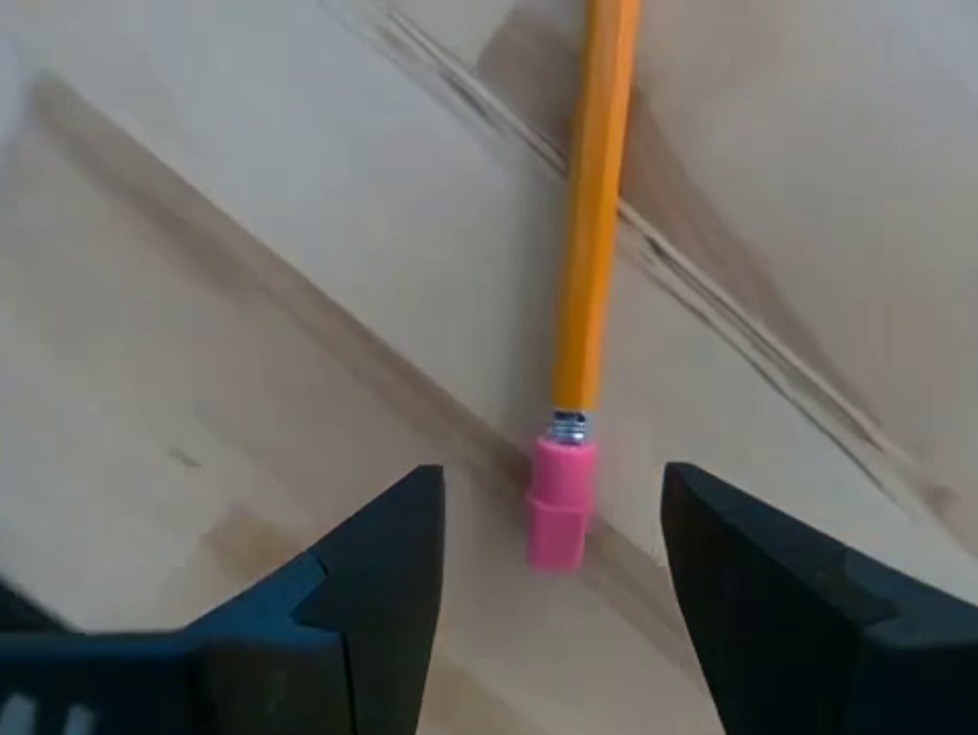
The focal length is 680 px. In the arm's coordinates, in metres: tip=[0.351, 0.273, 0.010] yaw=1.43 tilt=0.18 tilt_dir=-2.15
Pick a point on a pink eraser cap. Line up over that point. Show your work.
Pink eraser cap: pixel (556, 502)
Spot straight below the gripper: (566, 476)
Offset right in the picture ≈ -0.001 m
Offset up in the picture ≈ -0.005 m
Picture right, in the arm's axes = (cos(yaw), sin(yaw)) = (cos(1.43), sin(1.43)) = (0.140, 0.990)
Picture up, in the arm's axes = (-sin(yaw), cos(yaw)) = (-0.990, 0.140)
Move = offset right * picture right + offset up * picture up = -0.001 * (0.140, 0.990) + (-0.005) * (-0.990, 0.140) = (0.005, -0.002) m
Target = tip + move = (0.351, 0.273) + (0.005, -0.002) = (0.356, 0.271) m
Length of the move = sqrt(0.005^2 + (-0.002)^2) = 0.005 m
Lined up already (within 0.02 m)? 0.005 < 0.02, so yes
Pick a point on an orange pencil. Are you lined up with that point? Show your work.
Orange pencil: pixel (594, 230)
Spot straight below the gripper: (566, 476)
Offset right in the picture ≈ 0.003 m
Offset up in the picture ≈ 0.041 m
Picture right, in the arm's axes = (cos(yaw), sin(yaw)) = (cos(1.43), sin(1.43)) = (0.140, 0.990)
Picture up, in the arm's axes = (-sin(yaw), cos(yaw)) = (-0.990, 0.140)
Move = offset right * picture right + offset up * picture up = 0.003 * (0.140, 0.990) + 0.041 * (-0.990, 0.140) = (-0.040, 0.009) m
Target = tip + move = (0.351, 0.273) + (-0.040, 0.009) = (0.311, 0.282) m
Length of the move = sqrt((-0.040)^2 + 0.009^2) = 0.041 m
Lined up (within 0.02 m)? 0.041 >= 0.02, so no
